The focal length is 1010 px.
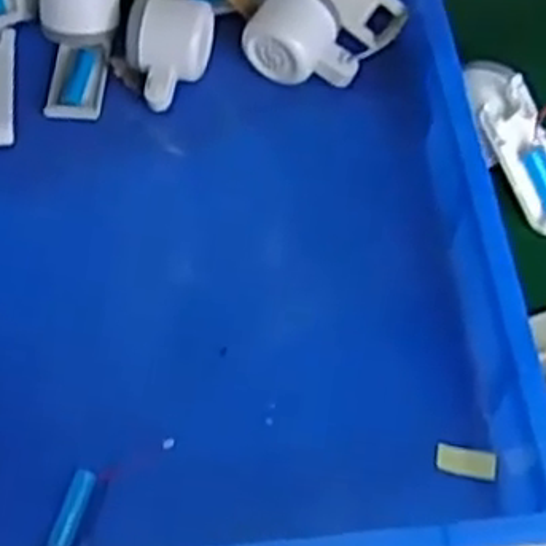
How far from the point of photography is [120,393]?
62.2 cm

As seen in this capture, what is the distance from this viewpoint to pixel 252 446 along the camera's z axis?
613 mm

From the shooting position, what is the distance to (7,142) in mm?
713

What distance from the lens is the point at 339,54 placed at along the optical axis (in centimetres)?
73.8

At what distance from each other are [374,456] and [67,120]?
1.078 feet

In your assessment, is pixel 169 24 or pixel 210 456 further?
pixel 169 24

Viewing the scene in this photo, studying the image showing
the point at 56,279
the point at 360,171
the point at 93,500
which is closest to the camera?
the point at 93,500

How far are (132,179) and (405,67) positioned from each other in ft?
0.695

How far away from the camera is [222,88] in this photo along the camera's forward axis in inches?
29.50

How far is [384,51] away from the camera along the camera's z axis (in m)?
0.739

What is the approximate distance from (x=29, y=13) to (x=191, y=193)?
183mm

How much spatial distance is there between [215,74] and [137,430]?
285 millimetres

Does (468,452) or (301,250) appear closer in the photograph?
(468,452)

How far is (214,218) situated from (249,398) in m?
0.134

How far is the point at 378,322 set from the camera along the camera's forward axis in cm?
64.7

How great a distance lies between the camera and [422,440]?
0.610 metres

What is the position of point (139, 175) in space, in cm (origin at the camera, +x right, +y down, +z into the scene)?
(-9.4, -6.9, 71.1)

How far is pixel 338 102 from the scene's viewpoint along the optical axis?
0.742 meters

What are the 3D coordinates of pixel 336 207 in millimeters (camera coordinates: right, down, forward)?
(44, -45, 703)

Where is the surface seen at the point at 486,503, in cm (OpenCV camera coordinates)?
(12.4, 13.5, 60.0)

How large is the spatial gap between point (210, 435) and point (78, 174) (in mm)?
215

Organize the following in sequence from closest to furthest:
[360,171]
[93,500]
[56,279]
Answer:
[93,500]
[56,279]
[360,171]
